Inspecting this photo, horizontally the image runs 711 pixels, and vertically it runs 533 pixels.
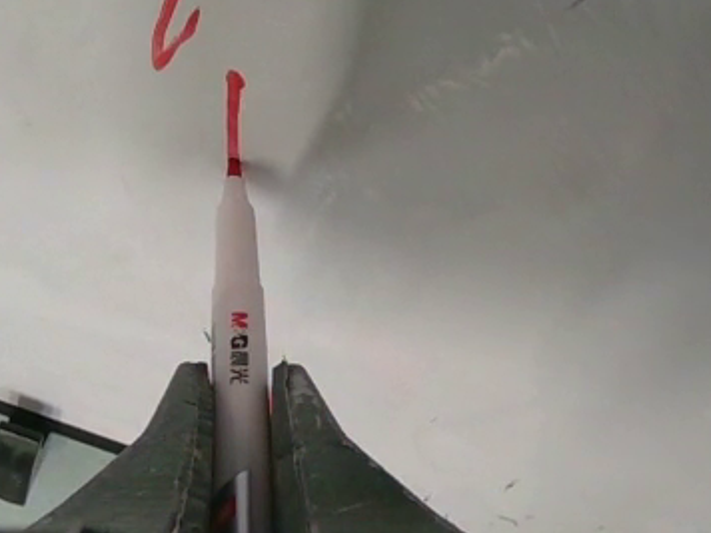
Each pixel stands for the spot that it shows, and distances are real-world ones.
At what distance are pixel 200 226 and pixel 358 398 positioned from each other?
0.212ft

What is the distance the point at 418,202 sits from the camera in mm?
188

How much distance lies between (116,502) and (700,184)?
5.39 inches

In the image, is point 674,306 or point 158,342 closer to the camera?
point 674,306

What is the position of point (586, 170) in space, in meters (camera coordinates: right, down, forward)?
(0.045, -0.019, 0.179)

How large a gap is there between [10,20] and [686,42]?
0.129 m

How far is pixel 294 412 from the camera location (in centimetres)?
11.5

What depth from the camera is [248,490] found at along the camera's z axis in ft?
0.303

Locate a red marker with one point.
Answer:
(234,302)

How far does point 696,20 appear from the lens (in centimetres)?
15.7

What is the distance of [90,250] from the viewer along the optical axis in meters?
0.207

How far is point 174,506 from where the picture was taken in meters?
0.083

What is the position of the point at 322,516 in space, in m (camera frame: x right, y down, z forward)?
(-0.003, 0.024, 0.082)

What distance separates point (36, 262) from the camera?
211 mm

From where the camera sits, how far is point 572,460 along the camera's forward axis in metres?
0.232

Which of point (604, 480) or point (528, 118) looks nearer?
point (528, 118)

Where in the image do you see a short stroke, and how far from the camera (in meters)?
(232, 122), 0.180 meters

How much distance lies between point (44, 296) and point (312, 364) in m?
0.073

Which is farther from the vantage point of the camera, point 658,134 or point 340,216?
point 340,216
